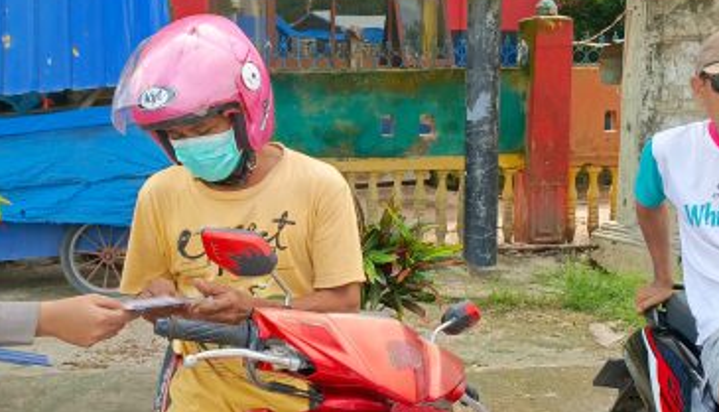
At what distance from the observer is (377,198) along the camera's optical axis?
865 cm

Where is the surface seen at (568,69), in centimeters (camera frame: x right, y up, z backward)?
(168, 110, -879)

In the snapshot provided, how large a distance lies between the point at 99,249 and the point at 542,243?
11.5 feet

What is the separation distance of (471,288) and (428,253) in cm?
293

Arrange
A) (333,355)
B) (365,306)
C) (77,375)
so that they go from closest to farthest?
(333,355), (365,306), (77,375)

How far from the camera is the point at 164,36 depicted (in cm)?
237

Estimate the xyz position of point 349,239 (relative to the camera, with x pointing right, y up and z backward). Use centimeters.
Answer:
(-2, -8, -245)

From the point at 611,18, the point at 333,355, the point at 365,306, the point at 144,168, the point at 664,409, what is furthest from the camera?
the point at 611,18

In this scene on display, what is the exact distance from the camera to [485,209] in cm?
755

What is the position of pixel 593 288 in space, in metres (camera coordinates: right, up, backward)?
(1.47, -0.52, -6.87)

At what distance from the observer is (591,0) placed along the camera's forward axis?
15886 mm

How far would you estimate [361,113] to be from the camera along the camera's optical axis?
29.6ft

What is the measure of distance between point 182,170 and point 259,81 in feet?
0.97

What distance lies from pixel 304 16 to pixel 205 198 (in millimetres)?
10912

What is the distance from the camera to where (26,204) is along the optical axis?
705 centimetres

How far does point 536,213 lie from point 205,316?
6898 mm

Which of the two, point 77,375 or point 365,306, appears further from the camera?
point 77,375

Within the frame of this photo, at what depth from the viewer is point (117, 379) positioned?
547 cm

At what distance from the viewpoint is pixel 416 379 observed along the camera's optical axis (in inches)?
73.0

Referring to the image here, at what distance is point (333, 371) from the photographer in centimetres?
182

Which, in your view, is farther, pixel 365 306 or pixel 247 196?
pixel 365 306

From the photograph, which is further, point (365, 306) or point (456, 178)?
point (456, 178)

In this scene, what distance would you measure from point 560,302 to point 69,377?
3.08 metres
